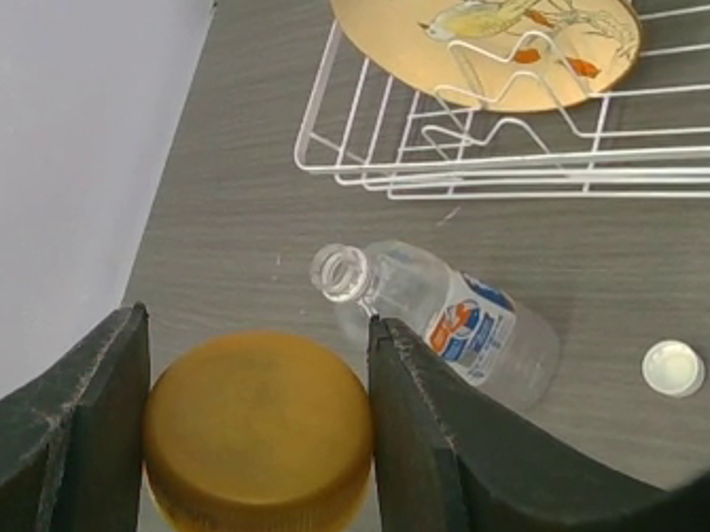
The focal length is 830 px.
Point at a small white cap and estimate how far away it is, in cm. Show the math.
Position in the image: (672, 369)
Edge pixels: (652, 348), (695, 391)
Size in the image = sqrt((695 - 652)**2 + (391 - 348)**2) = 61 px
True size ~ 3.3 cm
Distance = focal length * true size / size in the image = 830 * 3.3 / 61 = 44.9 cm
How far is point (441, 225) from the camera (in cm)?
64.8
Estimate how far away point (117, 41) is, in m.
1.015
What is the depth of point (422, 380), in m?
0.109
